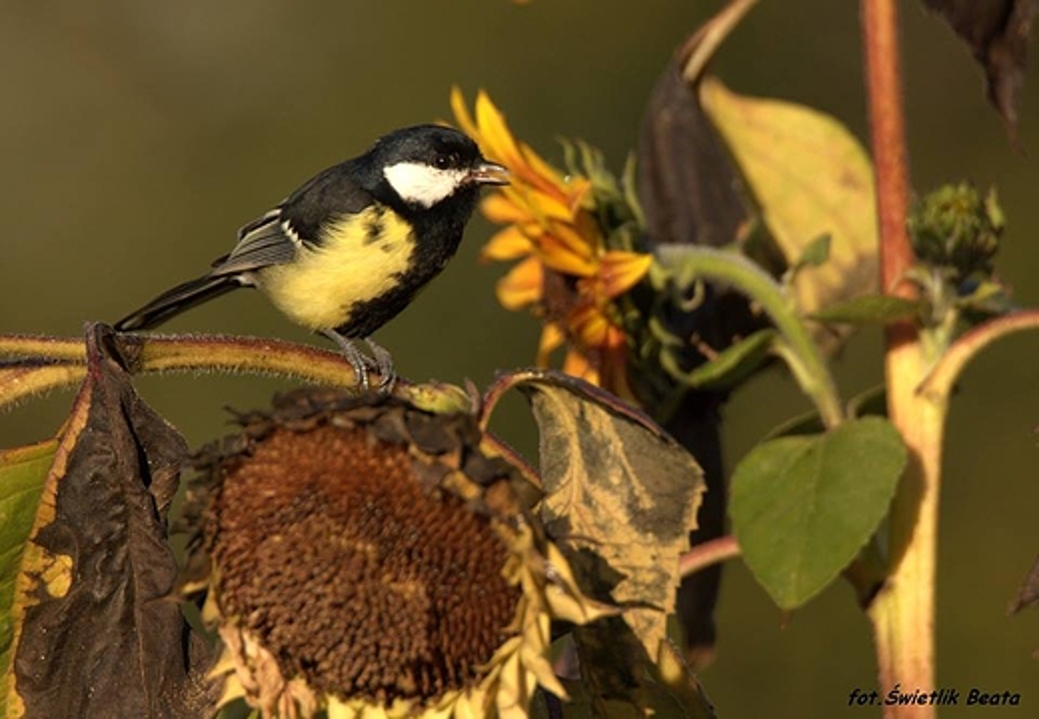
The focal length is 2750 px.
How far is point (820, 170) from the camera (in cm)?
87.3
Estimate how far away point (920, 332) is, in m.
0.75
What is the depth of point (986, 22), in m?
0.75
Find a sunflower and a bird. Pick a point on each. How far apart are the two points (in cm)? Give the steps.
Sunflower: pixel (556, 252), depth ≈ 83.9 cm
Bird: pixel (350, 240), depth ≈ 97.6 cm
Offset in the image plane ≈ 7.2 cm
Depth offset = 97.6 − 83.9 = 13.7 cm
Straight-line distance = √(offset in the image plane² + depth offset²) = √(7.2² + 13.7²) = 15.5 cm
